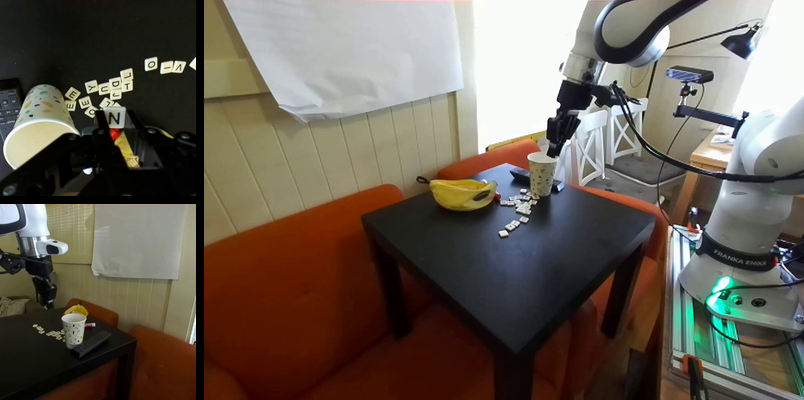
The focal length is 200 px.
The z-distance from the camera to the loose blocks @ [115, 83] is 32.5 cm.
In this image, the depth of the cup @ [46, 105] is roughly 23.5 cm.
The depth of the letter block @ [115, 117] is 17.1 cm.
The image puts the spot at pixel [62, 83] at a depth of 30.6 cm.
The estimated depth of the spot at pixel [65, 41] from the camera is 27.5 cm.
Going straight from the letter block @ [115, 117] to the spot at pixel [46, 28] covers 16.4 cm.
